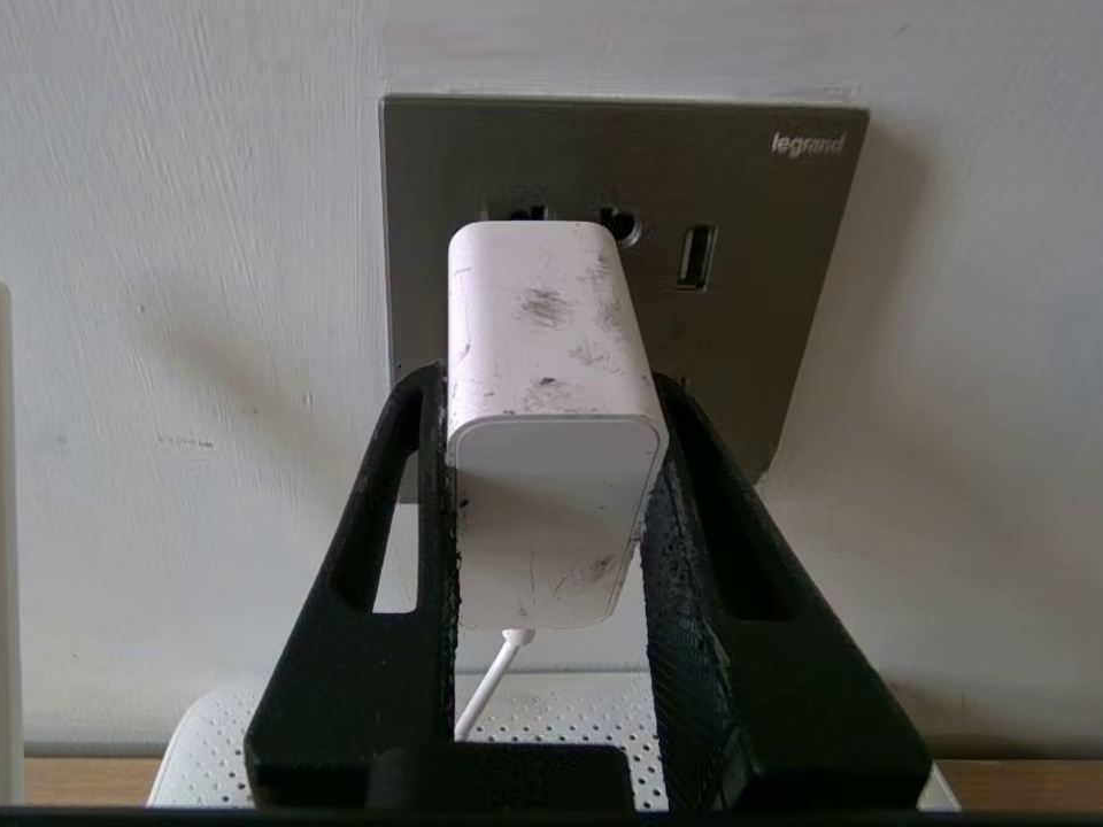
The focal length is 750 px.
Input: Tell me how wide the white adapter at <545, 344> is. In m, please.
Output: 0.028 meters
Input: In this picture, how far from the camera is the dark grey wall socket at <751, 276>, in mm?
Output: 147 millimeters
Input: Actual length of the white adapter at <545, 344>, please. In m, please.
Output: 0.067 meters
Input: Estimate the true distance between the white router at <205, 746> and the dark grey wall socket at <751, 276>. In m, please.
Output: 0.174 meters
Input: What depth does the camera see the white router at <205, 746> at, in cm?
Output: 19.2 centimeters
